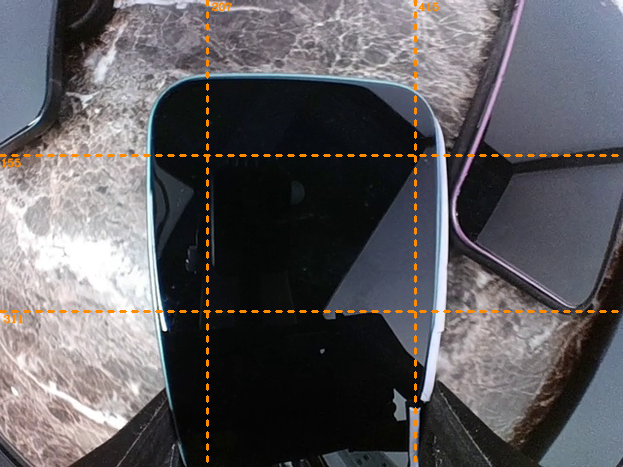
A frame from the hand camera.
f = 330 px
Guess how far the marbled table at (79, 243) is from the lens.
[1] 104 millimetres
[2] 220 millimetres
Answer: 1
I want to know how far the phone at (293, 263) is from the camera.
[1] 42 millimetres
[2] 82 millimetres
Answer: 2
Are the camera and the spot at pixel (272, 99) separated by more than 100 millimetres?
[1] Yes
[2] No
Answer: 2
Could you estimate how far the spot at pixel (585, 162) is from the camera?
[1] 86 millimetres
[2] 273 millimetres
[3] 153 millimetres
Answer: 1
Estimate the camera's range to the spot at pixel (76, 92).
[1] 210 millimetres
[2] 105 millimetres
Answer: 2
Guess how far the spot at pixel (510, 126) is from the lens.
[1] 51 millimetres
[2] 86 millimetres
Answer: 2
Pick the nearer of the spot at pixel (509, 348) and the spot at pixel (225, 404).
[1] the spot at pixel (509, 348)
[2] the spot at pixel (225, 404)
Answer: 2
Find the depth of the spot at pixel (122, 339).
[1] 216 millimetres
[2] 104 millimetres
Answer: 2
